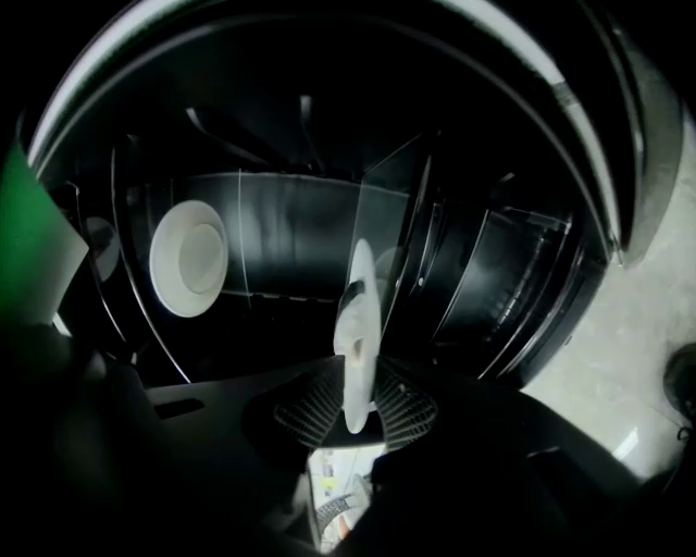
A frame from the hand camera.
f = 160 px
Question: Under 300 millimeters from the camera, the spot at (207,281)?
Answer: yes

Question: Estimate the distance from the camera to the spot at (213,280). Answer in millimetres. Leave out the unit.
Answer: 205

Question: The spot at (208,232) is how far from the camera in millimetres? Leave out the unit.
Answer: 187

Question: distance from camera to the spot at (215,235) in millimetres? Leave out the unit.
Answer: 201

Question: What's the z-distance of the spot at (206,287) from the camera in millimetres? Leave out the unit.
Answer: 192

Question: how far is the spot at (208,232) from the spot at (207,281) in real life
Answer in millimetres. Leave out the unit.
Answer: 72

